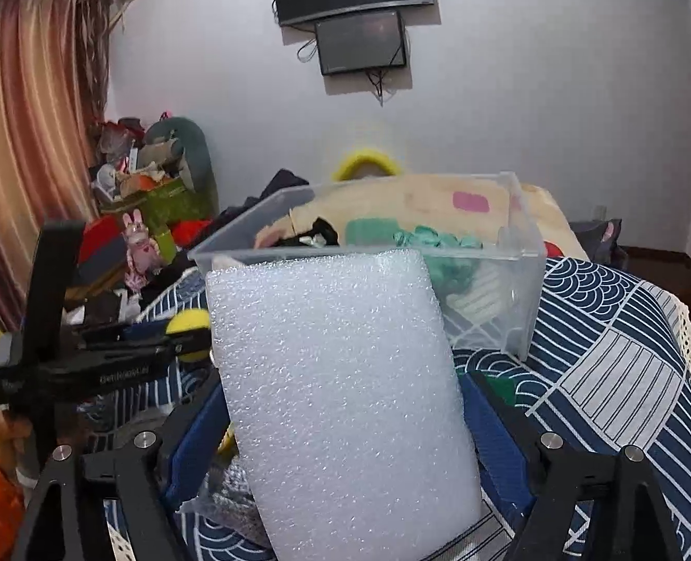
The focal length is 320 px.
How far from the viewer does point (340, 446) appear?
0.088 m

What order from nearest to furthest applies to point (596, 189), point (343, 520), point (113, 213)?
point (343, 520) < point (596, 189) < point (113, 213)

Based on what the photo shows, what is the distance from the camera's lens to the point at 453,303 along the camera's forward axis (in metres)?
0.179

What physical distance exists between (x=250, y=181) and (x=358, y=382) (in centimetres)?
182.0

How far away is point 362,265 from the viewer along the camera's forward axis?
4.53 inches

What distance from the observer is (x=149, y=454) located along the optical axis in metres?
0.062

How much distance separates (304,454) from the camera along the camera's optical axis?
84 mm

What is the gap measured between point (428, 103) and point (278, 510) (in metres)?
1.572

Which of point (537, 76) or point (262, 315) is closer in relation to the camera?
point (262, 315)

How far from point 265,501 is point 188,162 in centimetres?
183.2

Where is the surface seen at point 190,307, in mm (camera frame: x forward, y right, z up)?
(324, -170, -28)

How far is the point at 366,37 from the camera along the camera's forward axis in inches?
44.36

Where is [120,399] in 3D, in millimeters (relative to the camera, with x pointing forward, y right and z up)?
(225, -206, -106)

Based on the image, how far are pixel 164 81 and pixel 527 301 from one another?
7.067ft

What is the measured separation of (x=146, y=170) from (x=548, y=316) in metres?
1.784

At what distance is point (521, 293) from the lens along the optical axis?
0.510ft

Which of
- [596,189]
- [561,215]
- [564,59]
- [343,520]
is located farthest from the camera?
[596,189]

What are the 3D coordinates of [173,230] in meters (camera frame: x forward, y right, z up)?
(1.139, -0.683, 0.203)

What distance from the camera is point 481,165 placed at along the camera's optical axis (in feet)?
4.590

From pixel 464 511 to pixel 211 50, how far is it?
6.534 feet

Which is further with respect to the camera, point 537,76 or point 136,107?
point 136,107

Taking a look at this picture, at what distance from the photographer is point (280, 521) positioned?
0.074 m

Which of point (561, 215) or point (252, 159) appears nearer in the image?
point (561, 215)
